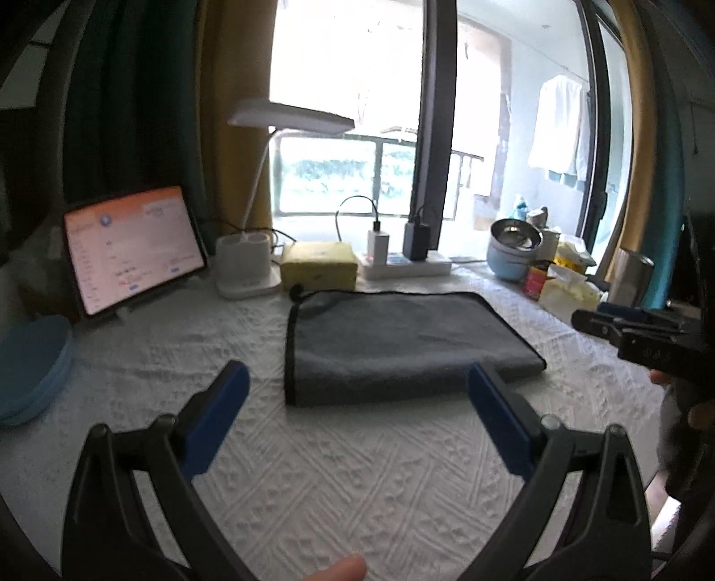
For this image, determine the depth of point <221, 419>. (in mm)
79 millimetres
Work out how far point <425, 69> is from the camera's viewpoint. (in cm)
50.5 centimetres
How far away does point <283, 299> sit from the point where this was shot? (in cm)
39.6 centimetres
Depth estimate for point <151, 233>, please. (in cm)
34.5 centimetres
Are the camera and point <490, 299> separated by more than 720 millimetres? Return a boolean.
false
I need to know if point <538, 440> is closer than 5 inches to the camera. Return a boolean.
true
